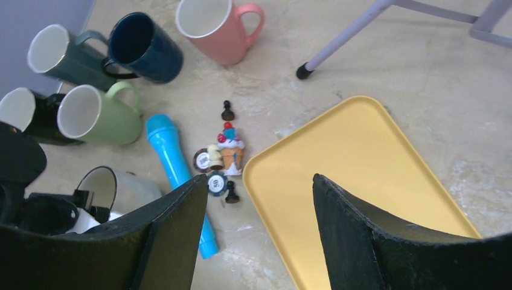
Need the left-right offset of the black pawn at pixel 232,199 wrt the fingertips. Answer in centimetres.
About 4 cm to the left.
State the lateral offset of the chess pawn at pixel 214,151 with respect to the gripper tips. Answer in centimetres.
Around 7 cm to the left.
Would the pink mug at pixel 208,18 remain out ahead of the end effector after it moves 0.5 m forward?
Nope
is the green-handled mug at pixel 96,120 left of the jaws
Yep
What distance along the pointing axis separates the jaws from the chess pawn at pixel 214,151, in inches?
8 in forward.
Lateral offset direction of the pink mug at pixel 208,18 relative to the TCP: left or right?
Easy: left.
